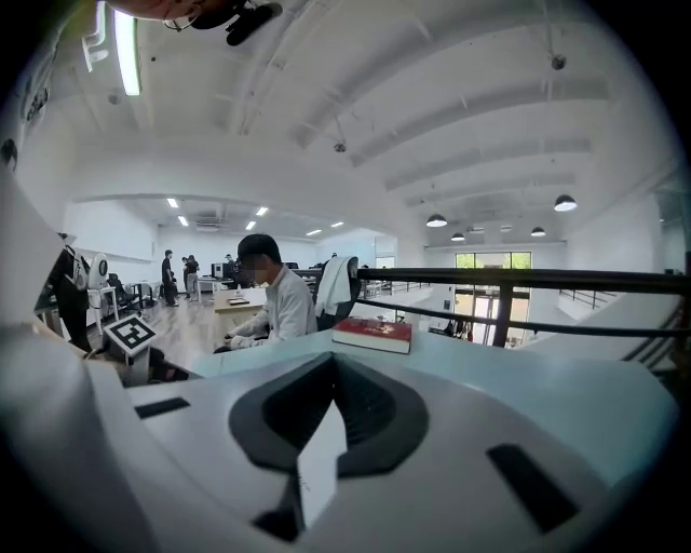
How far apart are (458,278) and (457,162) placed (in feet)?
13.318

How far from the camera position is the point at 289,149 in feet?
8.854

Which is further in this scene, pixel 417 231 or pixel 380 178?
pixel 417 231

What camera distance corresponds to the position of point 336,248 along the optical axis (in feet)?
19.402

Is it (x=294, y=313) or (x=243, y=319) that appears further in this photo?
(x=243, y=319)

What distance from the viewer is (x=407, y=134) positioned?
2.410 metres

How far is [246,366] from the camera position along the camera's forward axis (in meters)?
0.382

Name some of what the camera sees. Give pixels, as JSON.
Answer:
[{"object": "white ribbed ceiling", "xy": [455, 97]}]

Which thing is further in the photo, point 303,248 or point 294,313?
point 303,248

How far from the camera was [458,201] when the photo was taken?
4.272m

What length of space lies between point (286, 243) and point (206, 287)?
344.6 cm

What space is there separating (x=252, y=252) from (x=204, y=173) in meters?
2.775

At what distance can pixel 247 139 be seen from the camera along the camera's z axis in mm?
2271

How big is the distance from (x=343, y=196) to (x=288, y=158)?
1.539 metres

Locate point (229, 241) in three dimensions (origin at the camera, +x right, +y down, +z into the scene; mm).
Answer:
(-4003, -1244, 5253)

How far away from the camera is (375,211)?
4377 millimetres

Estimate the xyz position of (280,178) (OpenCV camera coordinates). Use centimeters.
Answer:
(-116.9, -191.8, 286.2)

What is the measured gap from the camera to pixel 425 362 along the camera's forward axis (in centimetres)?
40.4
